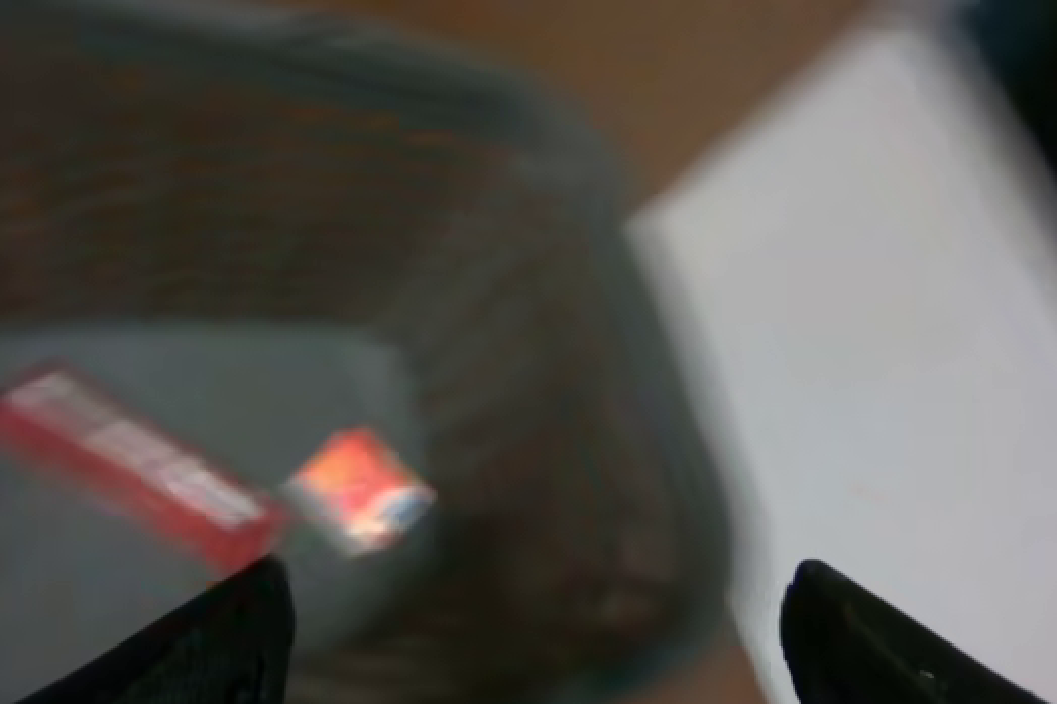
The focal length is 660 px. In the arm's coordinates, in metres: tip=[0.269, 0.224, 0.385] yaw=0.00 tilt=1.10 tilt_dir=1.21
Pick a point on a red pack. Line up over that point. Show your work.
Red pack: pixel (115, 460)
Where the gripper would land: (151, 700)
Error right in the picture ≈ -0.053 m
Error up in the picture ≈ 0.127 m
Picture right, in the arm's axes = (cos(yaw), sin(yaw)) = (cos(0.00), sin(0.00)) = (1.000, 0.000)
Picture up, in the arm's axes = (-sin(yaw), cos(yaw)) = (0.000, 1.000)
Move = error right × picture right + error up × picture up = -0.053 × (1.000, 0.000) + 0.127 × (0.000, 1.000) = (-0.053, 0.127) m
Target = tip + move = (0.269, 0.224) + (-0.053, 0.127) = (0.216, 0.351) m
Distance to move = √((-0.053)² + 0.127²) = 0.138 m
Lined up already (within 0.02 m)? 0.138 ≥ 0.02, so no
